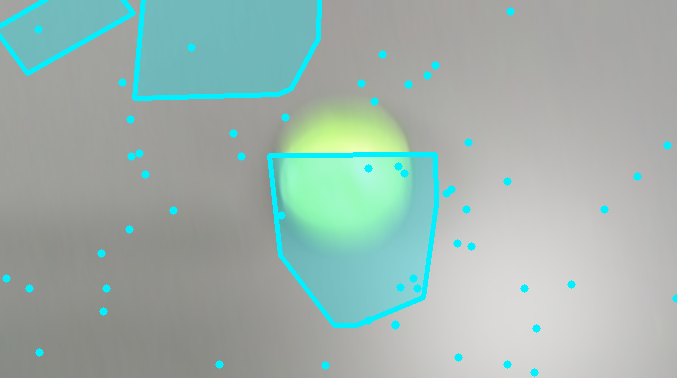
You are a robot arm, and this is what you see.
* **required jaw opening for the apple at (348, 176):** 7.7cm
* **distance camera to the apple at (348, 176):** 52.6cm
